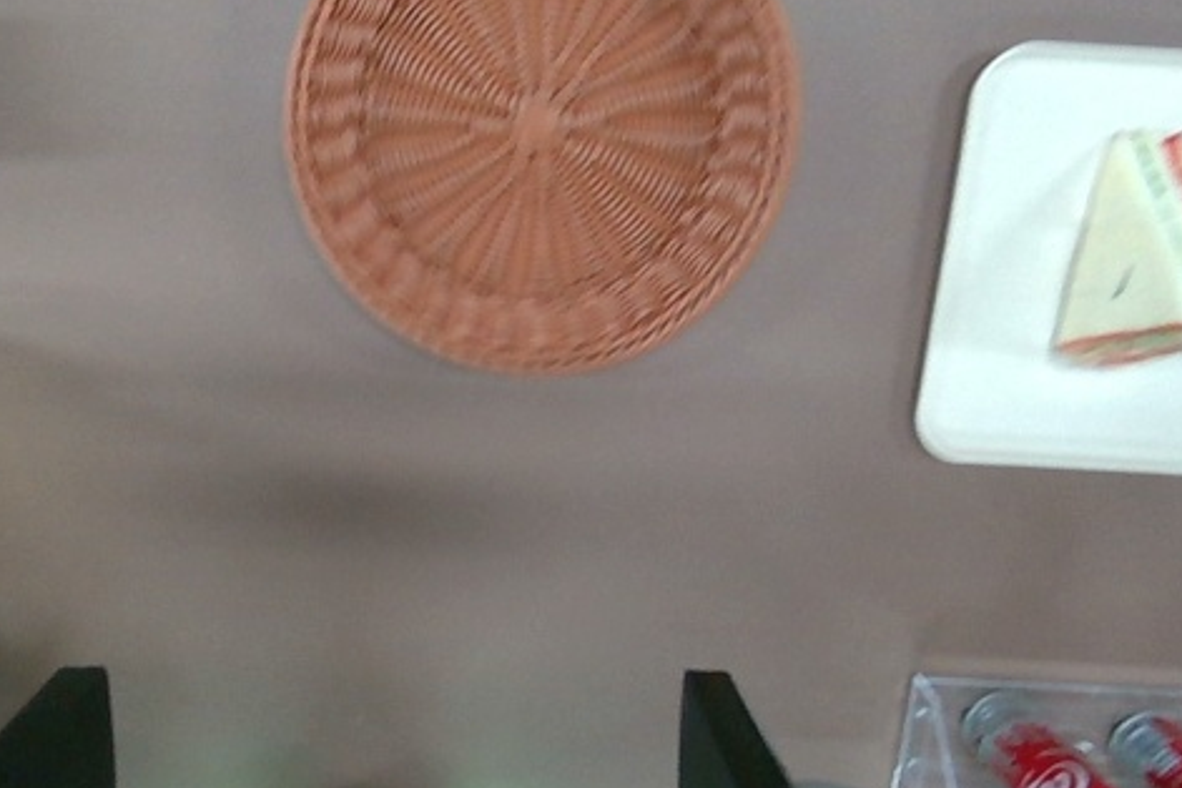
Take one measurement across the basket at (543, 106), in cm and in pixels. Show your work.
Actual size ≈ 29.2 cm
Opposite edges: (284, 109), (799, 109)
Apparent size = 799 - 284 = 515 px
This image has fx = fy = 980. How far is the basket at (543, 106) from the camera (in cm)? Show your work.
Depth = focal length * actual size / apparent size = 980 * 29.2 / 515 = 55.6 cm
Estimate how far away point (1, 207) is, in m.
0.635
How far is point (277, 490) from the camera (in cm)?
67.8
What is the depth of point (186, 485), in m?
0.680
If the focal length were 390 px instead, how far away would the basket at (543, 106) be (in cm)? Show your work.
Depth = focal length * actual size / apparent size = 390 * 29.2 / 515 = 22.1 cm
